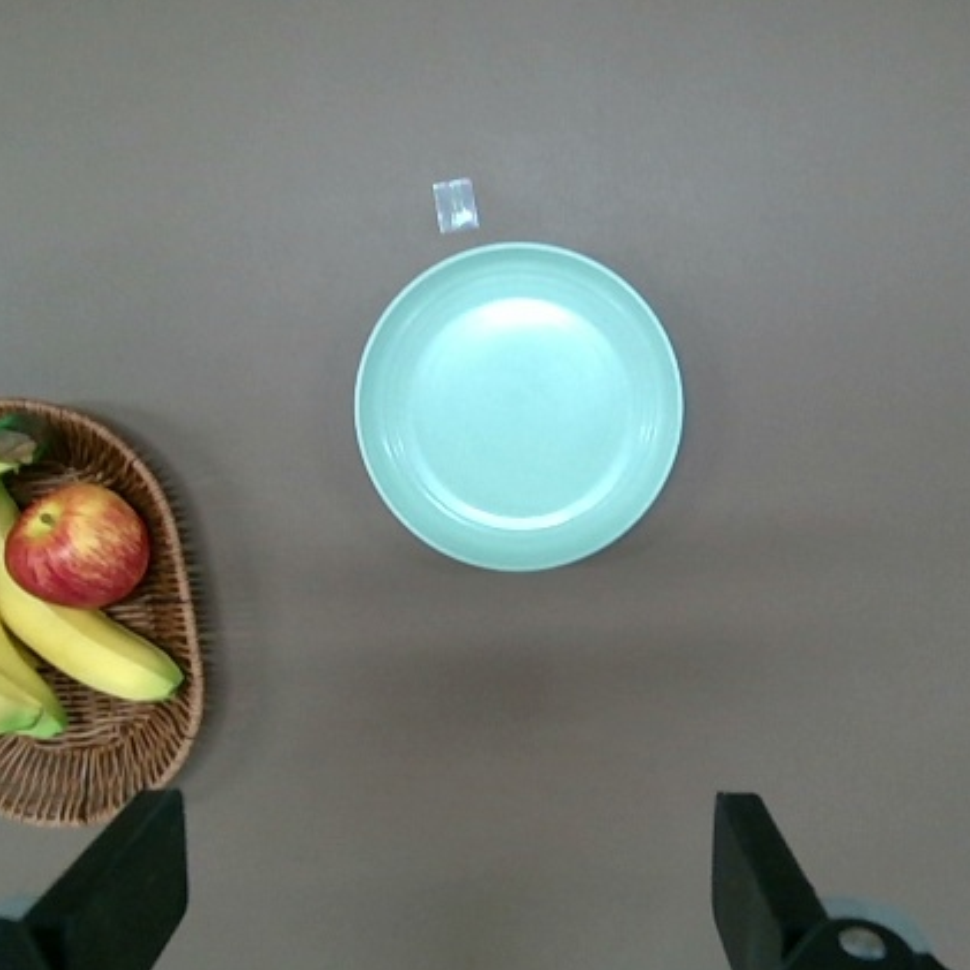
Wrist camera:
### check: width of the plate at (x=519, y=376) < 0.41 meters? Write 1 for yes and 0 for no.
1

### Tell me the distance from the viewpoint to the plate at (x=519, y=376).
0.56 meters

